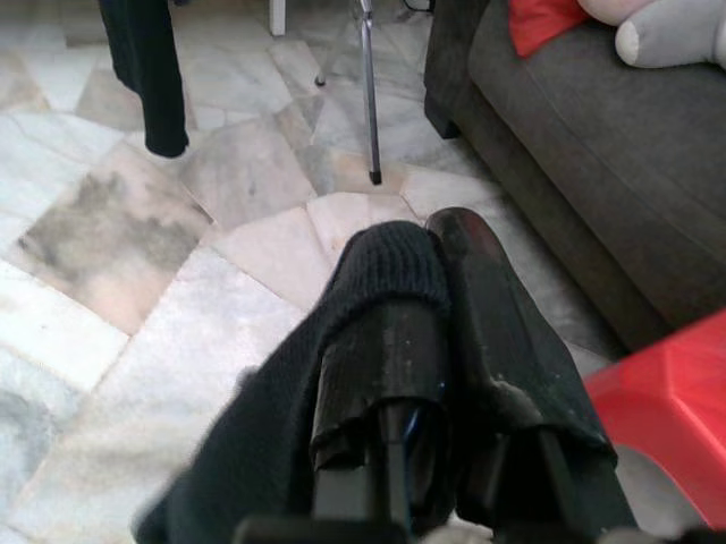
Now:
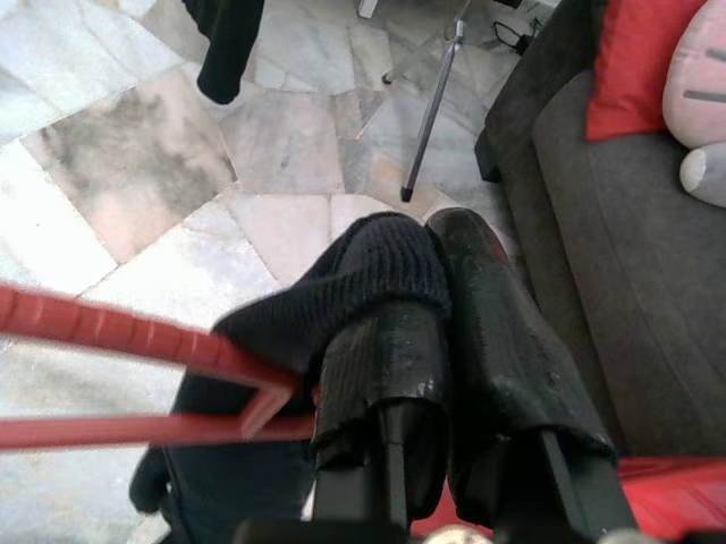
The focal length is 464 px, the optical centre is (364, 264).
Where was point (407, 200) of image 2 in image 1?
[379, 182]
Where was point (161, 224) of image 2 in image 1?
[157, 286]
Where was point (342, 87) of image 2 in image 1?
[281, 104]
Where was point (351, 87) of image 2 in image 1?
[289, 101]
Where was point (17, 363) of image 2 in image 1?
[68, 458]
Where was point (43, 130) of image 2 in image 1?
[20, 241]
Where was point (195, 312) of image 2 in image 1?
[216, 353]
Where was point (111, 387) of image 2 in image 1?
[163, 449]
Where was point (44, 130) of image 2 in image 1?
[21, 241]
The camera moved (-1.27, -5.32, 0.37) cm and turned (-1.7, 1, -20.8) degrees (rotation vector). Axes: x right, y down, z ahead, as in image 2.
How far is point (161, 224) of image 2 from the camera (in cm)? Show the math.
In image 1: (157, 286)
Lens distortion: small
Without the rotation = (157, 286) rotated by (1.7, -1, 20.8) degrees = (155, 196)
Disparity in y = 196 - 224 = -28 px
Pixels from centre = 196 - 264 = -68 px
Depth = (focal length · move down - pixels from centre · move ahead) / disparity = (464 · (-5.32) - (-68) · 0.37) / (-28) = (-2468.48 - (-25.16)) / (-28) = -2443.32 / (-28) = 87.3 cm
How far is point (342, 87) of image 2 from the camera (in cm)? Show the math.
In image 1: (281, 104)
Lens distortion: small
Without the rotation = (281, 104) rotated by (1.7, -1, 20.8) degrees = (337, 67)
Disparity in y = 67 - 87 = -20 px
Pixels from centre = 67 - 264 = -197 px
Depth = (focal length · move down - pixels from centre · move ahead) / disparity = (464 · (-5.32) - (-197) · 0.37) / (-20) = (-2468.48 - (-72.89)) / (-20) = -2395.59 / (-20) = 119.8 cm
